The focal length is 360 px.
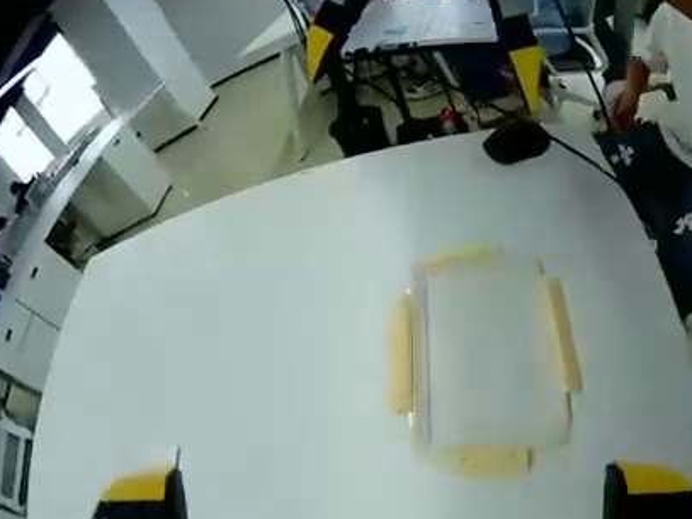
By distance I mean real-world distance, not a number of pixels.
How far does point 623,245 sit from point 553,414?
20.3cm

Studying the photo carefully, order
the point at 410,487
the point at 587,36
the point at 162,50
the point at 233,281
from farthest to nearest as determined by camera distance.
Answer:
1. the point at 162,50
2. the point at 587,36
3. the point at 233,281
4. the point at 410,487

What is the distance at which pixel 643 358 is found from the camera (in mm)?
230

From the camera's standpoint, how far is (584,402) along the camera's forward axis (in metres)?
0.24

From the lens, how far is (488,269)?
13.79 inches

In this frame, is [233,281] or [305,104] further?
[305,104]

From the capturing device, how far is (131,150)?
2414 millimetres

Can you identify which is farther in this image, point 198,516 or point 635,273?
point 198,516

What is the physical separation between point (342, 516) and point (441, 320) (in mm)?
210

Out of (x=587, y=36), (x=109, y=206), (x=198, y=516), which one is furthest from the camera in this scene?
(x=109, y=206)

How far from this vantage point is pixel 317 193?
54.4cm

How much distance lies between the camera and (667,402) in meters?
0.20

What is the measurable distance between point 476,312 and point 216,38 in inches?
194.01

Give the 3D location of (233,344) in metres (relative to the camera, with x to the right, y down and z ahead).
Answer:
(-0.144, 0.103, 0.430)

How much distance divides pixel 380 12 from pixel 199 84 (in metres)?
3.98

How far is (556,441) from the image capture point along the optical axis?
8.95 inches

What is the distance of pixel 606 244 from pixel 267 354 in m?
0.40

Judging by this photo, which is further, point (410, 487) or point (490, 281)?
point (490, 281)

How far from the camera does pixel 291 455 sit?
314 millimetres

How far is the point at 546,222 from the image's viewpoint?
35.7 centimetres

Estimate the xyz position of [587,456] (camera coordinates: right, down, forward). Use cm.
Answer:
(19.3, 15.6, 20.8)

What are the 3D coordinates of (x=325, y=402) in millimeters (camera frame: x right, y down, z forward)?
(-23, 140, 335)

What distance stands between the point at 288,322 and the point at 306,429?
0.13 m
